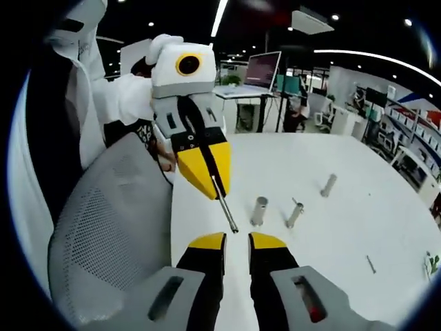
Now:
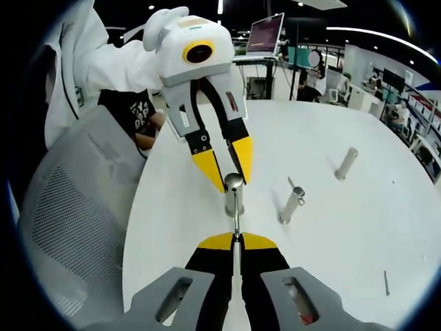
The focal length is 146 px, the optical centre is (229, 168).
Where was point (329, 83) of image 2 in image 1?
[314, 107]
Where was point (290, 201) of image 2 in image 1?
[294, 213]
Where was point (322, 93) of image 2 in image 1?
[307, 116]
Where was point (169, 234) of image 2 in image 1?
hidden
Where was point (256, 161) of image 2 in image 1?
[264, 187]
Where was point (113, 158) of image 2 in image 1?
[147, 183]
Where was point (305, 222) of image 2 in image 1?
[303, 226]
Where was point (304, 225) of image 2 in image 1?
[302, 228]
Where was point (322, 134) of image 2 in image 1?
[310, 163]
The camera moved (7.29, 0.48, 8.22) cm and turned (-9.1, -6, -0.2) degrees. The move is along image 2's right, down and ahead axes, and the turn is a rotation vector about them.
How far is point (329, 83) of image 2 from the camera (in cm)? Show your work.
Same point in image 1: (314, 107)
Lens distortion: too large to triangulate
Depth by eye: about 185.9 cm
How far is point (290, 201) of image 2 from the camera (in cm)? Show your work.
Same point in image 1: (294, 213)
Lens distortion: too large to triangulate
Depth by eye: about 14.8 cm
